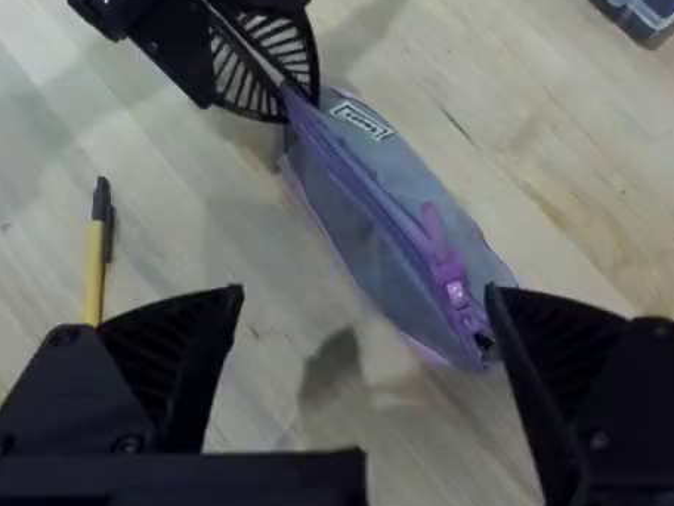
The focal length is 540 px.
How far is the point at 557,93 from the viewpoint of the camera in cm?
38.6

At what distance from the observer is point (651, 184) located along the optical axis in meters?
0.37

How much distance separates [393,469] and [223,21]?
11.82 inches

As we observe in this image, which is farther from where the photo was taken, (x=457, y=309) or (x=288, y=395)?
(x=288, y=395)

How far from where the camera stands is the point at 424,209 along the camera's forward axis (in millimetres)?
289

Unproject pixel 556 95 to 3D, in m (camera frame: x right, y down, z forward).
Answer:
(0.160, -0.115, 0.386)

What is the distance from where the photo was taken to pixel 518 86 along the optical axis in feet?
1.28

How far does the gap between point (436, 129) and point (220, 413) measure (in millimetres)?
258

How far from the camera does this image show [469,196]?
385 millimetres

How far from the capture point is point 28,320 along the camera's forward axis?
0.42m

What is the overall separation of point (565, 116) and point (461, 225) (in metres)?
0.15

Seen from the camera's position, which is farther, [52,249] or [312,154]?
[52,249]

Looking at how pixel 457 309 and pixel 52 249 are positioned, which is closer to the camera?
pixel 457 309

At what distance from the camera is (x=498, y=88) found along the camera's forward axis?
0.39 metres

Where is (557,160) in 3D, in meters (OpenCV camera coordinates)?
(0.158, -0.066, 0.379)

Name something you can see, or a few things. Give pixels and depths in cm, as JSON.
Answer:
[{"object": "bag", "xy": [376, 213], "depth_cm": 29.4}]

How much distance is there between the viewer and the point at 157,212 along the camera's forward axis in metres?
0.42

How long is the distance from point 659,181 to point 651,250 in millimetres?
50
